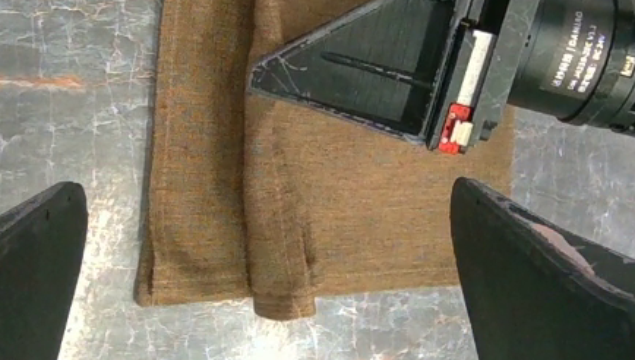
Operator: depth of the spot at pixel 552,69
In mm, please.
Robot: ~244 mm.
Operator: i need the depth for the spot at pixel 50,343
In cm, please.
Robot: ~12.6 cm.
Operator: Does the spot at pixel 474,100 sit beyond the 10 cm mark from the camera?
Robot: Yes.
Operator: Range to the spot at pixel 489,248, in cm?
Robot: ~12.7 cm.
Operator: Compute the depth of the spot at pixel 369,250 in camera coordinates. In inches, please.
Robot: ~14.7 in.
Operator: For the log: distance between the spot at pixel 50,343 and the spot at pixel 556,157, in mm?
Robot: ~413 mm.
